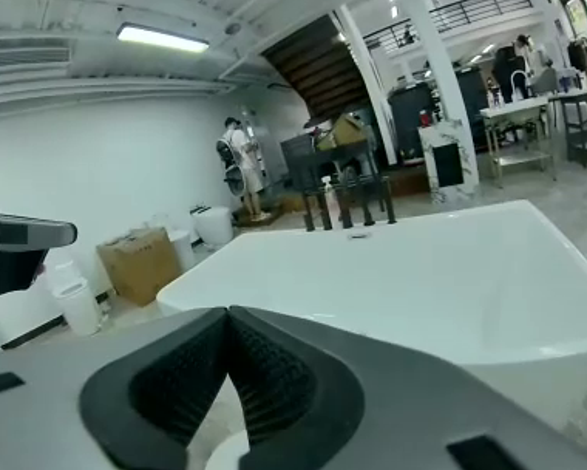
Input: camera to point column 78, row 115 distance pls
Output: 185 cm.
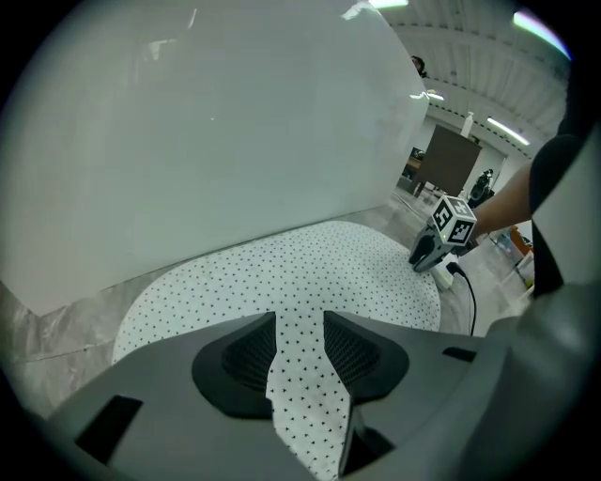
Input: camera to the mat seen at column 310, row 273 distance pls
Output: 27 cm.
